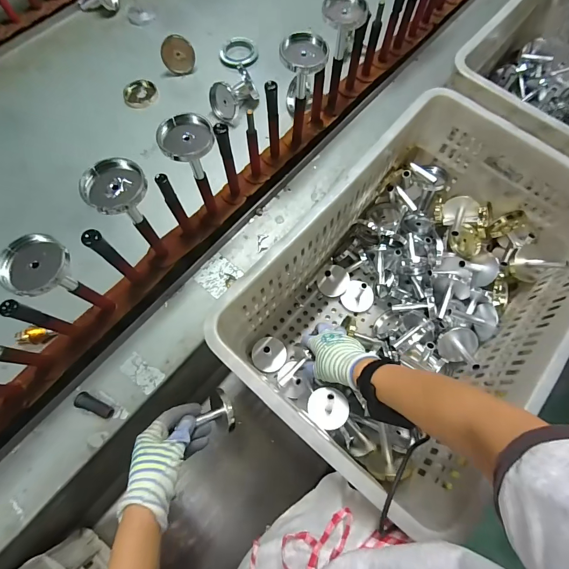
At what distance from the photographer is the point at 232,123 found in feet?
2.045

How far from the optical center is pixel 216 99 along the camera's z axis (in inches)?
24.65

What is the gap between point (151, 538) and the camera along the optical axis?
35.3 cm

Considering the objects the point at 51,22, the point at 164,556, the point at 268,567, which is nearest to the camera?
the point at 268,567

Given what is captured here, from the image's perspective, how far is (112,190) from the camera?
0.355 metres

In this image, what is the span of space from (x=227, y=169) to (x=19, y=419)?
445 millimetres

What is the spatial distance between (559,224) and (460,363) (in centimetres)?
27.5

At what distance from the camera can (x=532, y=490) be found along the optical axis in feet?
0.671

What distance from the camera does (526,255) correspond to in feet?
1.922

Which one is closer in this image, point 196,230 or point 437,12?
point 196,230

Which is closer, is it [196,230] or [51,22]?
[196,230]

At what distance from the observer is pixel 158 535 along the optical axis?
360 millimetres

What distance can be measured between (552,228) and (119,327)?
70.2 centimetres

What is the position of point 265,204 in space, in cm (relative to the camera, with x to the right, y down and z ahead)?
(-3.2, -13.9, 57.1)

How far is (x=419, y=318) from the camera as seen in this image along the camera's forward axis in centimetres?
59.1

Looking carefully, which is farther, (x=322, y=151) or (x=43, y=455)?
(x=322, y=151)

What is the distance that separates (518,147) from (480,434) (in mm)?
436

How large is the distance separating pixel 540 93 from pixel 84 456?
3.823 ft

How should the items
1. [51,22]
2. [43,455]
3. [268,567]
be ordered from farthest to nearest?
[51,22], [43,455], [268,567]

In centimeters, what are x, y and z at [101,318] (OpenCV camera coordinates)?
(-26.5, 4.8, 49.1)

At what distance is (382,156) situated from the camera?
0.497m

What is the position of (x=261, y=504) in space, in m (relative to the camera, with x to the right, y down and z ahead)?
(-0.040, 0.377, 0.581)

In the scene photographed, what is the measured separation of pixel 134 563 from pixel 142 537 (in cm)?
2.1
